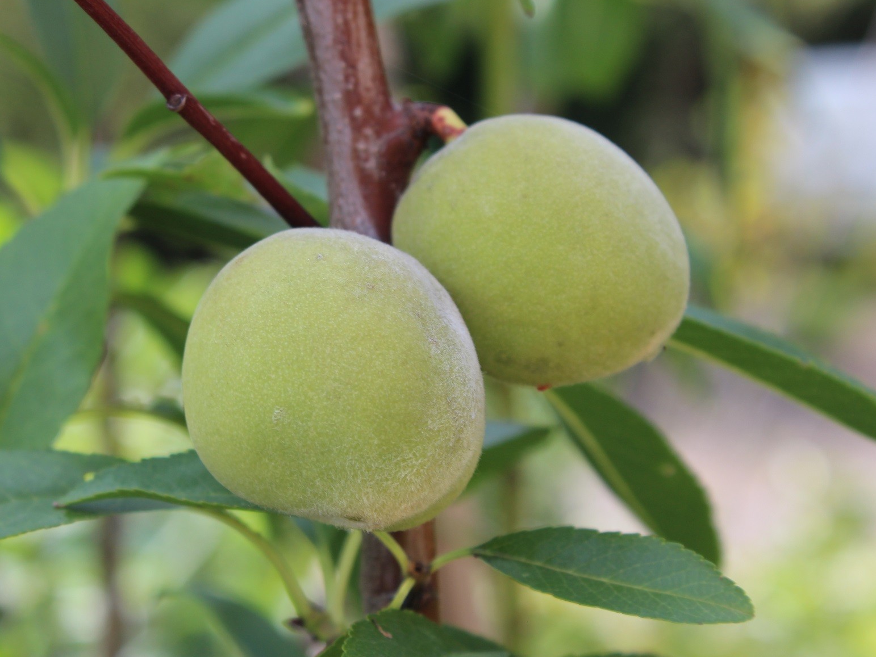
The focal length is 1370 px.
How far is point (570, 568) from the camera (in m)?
0.18
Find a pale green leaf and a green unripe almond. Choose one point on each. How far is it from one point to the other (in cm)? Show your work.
Pale green leaf: pixel (620, 574), depth ≈ 17.5 cm
Green unripe almond: pixel (333, 381), depth ≈ 15.9 cm
Gap in the image plane ≈ 4.5 cm
Depth gap = 17.5 - 15.9 = 1.6 cm
Distance = sqrt(gap in the image plane^2 + depth gap^2) = sqrt(4.5^2 + 1.6^2) = 4.8 cm
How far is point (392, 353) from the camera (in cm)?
16.0
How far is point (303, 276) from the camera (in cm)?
16.3
